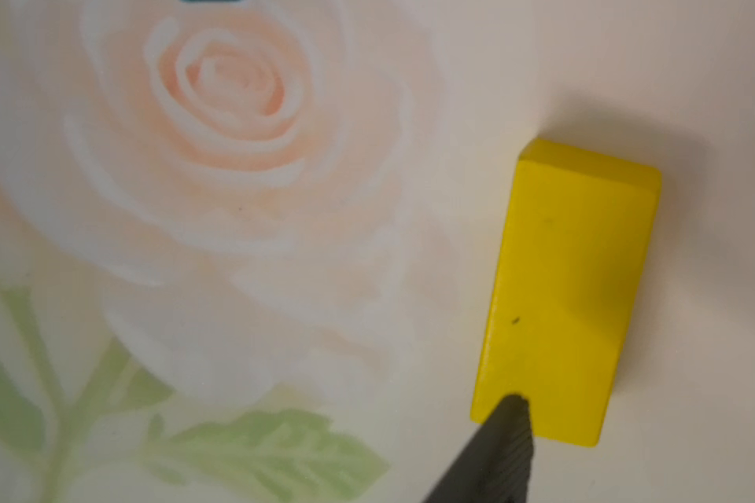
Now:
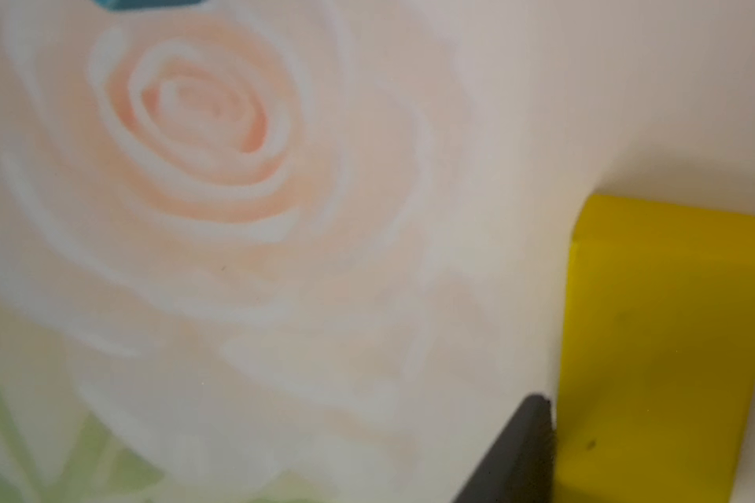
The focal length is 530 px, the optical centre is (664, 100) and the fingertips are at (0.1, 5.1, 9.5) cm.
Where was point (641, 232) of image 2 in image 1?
[566, 160]
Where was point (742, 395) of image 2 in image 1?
[632, 286]
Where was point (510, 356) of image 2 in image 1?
[465, 271]
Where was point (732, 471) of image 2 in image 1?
[621, 345]
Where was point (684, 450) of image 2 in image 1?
[585, 327]
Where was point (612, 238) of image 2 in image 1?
[547, 164]
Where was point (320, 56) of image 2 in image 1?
[329, 41]
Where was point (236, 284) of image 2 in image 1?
[249, 222]
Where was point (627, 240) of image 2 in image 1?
[558, 168]
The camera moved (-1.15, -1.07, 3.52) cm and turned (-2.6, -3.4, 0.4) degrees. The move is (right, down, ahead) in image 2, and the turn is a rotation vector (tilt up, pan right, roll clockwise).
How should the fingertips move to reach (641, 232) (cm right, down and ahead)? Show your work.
Same point in image 1: (566, 160)
Lens distortion: small
Without the rotation = (566, 160) rotated by (2.6, 3.4, -0.4) degrees = (599, 136)
Shift in y = 136 - 232 = -96 px
Pixels from centre = 136 - 100 = 36 px
Depth = (focal length · move down - pixels from centre · move ahead) / shift = (530 · (-1.07) - 36 · 3.52) / (-96) = (-567.1 - 126.72) / (-96) = -693.82 / (-96) = 7.2 cm
Right of the camera = (x - centre x) · depth / focal length = (641 - 664) · 7.2 / 530 = -0.3 cm
Down from the camera = (y - centre y) · depth / focal length = (232 - 100) · 7.2 / 530 = 1.8 cm
Offset = (right, down, depth) - fingertips = (-0.3, 1.8, 7.2) - (0.1, 5.1, 9.5) = (-0.4, -3.3, -2.3) cm
If I closed now, would that point be between the fingertips? no
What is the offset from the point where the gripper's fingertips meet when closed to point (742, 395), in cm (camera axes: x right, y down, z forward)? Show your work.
Same point in image 1: (632, 286)
Lens distortion: small
Without the rotation = (632, 286) rotated by (2.6, 3.4, -0.4) degrees = (665, 259)
Shift in y = 259 - 395 = -136 px
Pixels from centre = 259 - 100 = 159 px
Depth = (focal length · move down - pixels from centre · move ahead) / shift = (530 · (-1.07) - 159 · 3.52) / (-136) = (-567.1 - 559.68) / (-136) = -1126.78 / (-136) = 8.3 cm
Right of the camera ≈ 1.2 cm
Down from the camera ≈ 4.3 cm
Offset = (right, down, depth) - fingertips = (1.2, 4.3, 8.3) - (0.1, 5.1, 9.5) = (1.1, -0.8, -1.2) cm
If I closed now, would that point be between the fingertips? maybe
